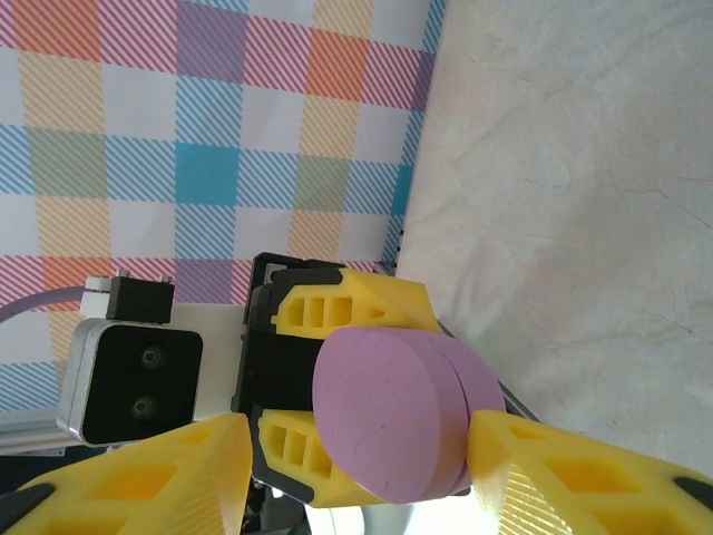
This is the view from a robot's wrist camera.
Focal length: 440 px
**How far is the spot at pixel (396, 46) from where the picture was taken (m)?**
0.652 meters

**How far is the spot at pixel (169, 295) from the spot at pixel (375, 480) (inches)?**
4.5 inches

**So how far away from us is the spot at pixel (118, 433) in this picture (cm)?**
15.1 centimeters

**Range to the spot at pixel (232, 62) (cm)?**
58.8 centimeters

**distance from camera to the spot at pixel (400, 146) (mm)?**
716 millimeters

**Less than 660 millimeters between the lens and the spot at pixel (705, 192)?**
yes

